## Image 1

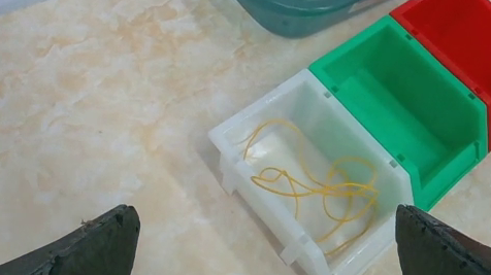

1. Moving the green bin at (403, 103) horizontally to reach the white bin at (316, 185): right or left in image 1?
left
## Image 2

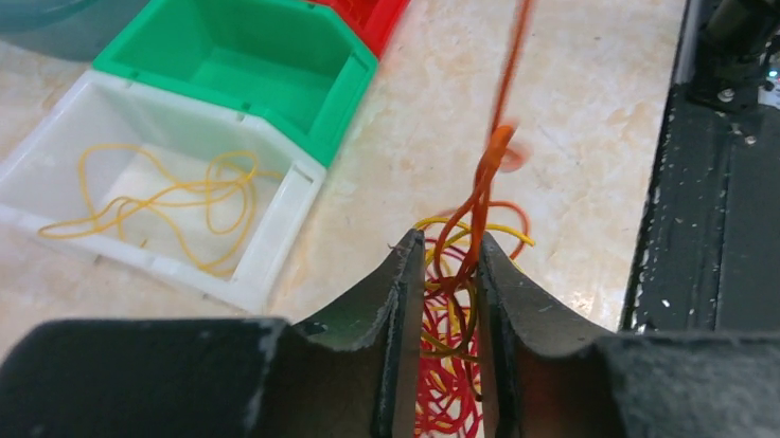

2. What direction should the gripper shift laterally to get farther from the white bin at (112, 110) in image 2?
right
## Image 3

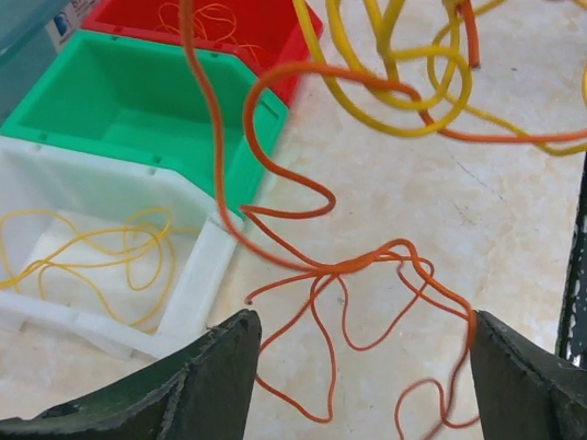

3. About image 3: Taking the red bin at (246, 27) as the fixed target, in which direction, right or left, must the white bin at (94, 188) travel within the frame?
right
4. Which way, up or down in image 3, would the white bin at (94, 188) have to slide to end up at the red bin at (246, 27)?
up
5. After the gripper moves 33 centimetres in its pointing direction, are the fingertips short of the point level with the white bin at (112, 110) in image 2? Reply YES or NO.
NO
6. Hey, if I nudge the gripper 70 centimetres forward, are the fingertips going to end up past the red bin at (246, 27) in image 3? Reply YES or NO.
YES
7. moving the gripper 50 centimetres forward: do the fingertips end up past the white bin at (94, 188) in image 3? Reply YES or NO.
YES
